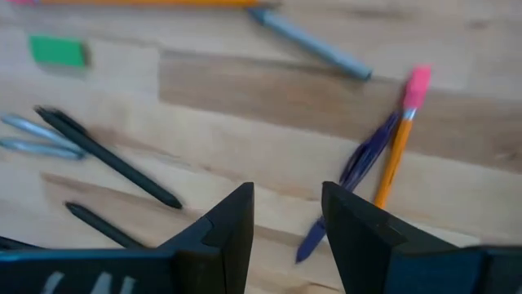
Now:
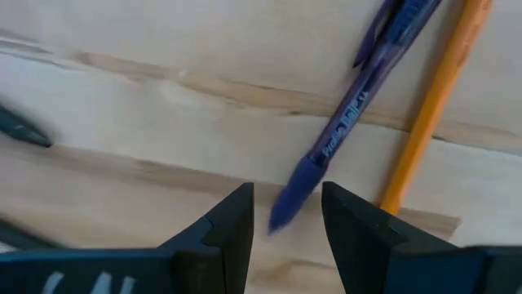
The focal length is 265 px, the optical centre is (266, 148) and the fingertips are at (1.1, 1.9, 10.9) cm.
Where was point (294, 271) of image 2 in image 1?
[309, 289]
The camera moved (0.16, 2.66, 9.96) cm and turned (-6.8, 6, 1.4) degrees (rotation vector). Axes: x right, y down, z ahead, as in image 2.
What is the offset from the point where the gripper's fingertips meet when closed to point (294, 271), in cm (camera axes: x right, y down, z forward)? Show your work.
In image 1: (309, 289)
Lens distortion: small
Without the rotation = (309, 289) rotated by (6.8, -6, -1.4) degrees = (282, 249)
Parallax in y = 249 - 271 = -22 px
Pixels from centre = 249 - 148 = 101 px
Depth = (focal length * move down - pixels from centre * move ahead) / parallax = (265 * 2.66 - 101 * 9.96) / (-22) = (704.9 - 1005.96) / (-22) = -301.06 / (-22) = 13.7 cm
Right of the camera = (x - centre x) * depth / focal length = (294 - 266) * 13.7 / 265 = 1.4 cm
Down from the camera = (y - centre y) * depth / focal length = (271 - 148) * 13.7 / 265 = 6.4 cm
Offset = (right, down, depth) - fingertips = (1.4, 6.4, 13.7) - (1.1, 1.9, 10.9) = (0.3, 4.5, 2.8) cm
Would closing now pinch that exact spot? no
